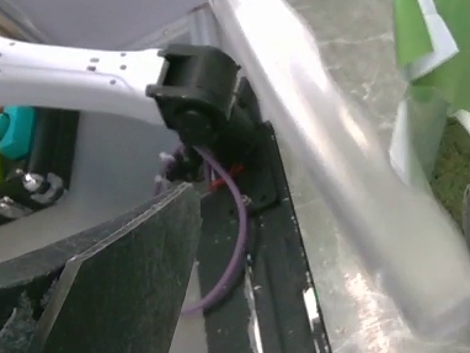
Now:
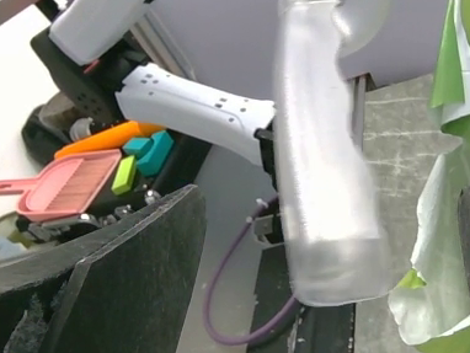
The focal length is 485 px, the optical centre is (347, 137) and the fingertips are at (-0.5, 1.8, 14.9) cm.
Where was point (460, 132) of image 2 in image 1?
[431, 81]
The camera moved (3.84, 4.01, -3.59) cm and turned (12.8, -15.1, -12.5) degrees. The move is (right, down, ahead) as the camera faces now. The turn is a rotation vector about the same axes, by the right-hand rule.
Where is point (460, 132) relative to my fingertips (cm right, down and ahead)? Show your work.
Same point in image 1: (431, 81)
Lens distortion: small
Corrected for the turn = (431, 81) rotated by (-12.8, 15.1, 12.5) degrees = (572, 226)
Disparity in x = 572 − 460 = 112 px
Pixels from centre = 572 − 347 = 225 px
Depth = (focal length × move right − pixels from centre × move ahead) ÷ disparity = (485 × 3.84 − 225 × (-3.59)) ÷ 112 = (1862.4 − (-807.75)) ÷ 112 = 2670.15 ÷ 112 = 23.8 cm
Right of the camera = (x − centre x) × depth ÷ focal length = (460 − 347) × 23.8 ÷ 485 = 5.5 cm
Down from the camera = (y − centre y) × depth ÷ focal length = (132 − 137) × 23.8 ÷ 485 = -0.2 cm
Offset = (right, down, depth) − fingertips = (5.5, -0.2, 23.8) − (-0.5, 1.8, 14.9) = (6.0, -2.0, 8.9) cm
If I closed now, would that point be between the fingertips? no
